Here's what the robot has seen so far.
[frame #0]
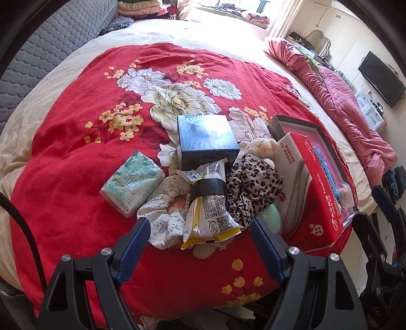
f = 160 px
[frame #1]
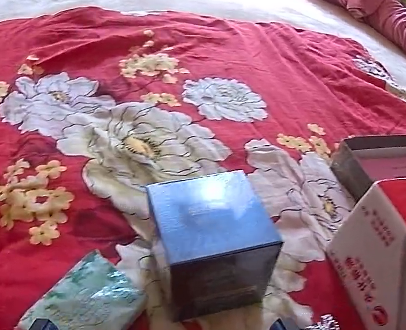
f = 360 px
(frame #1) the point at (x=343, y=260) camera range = 26.7 cm
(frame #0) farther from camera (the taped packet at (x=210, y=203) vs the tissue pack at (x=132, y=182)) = the tissue pack
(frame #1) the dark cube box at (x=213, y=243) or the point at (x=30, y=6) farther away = the point at (x=30, y=6)
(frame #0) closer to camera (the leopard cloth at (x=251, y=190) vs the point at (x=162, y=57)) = the leopard cloth at (x=251, y=190)
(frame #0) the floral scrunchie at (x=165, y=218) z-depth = 16.7 cm
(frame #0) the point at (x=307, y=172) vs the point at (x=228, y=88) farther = the point at (x=228, y=88)
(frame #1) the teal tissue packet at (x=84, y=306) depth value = 19.6 cm
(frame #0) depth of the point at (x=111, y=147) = 21.8 cm
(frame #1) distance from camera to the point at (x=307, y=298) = 25.9 cm
